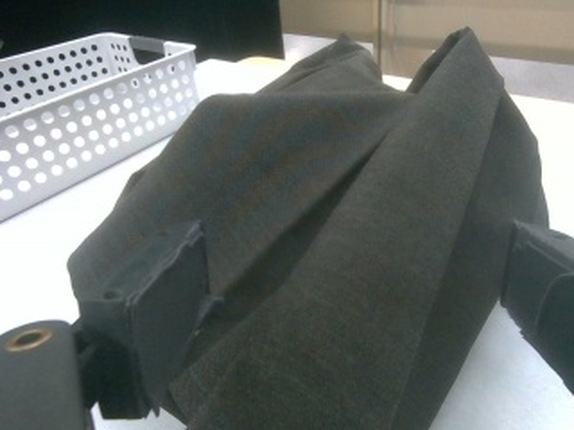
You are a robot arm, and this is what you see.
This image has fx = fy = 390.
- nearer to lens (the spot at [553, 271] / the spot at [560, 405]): The spot at [553, 271].
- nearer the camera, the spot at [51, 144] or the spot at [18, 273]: The spot at [18, 273].
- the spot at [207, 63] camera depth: 660 mm.
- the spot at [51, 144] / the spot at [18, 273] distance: 124 mm.
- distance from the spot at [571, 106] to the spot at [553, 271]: 453 mm.
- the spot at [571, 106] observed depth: 413 mm.
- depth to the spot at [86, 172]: 396 mm.
